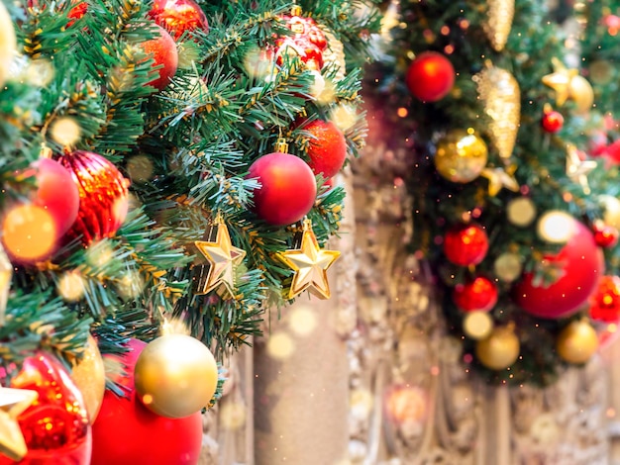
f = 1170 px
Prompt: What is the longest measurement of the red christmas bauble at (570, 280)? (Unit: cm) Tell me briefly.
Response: I'd guess 16.3 cm.

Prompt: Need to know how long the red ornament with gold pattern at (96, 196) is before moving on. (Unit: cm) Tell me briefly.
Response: Around 7.5 cm, longest side.

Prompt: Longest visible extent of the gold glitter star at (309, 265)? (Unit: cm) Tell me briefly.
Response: Best guess, 7.7 cm.

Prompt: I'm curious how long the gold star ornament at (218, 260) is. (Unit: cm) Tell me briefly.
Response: 7.7 cm or so.

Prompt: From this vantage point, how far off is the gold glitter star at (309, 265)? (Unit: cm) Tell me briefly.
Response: Approximately 121.7 cm.

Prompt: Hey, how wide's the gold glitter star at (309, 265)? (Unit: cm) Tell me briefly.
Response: About 5.5 cm.

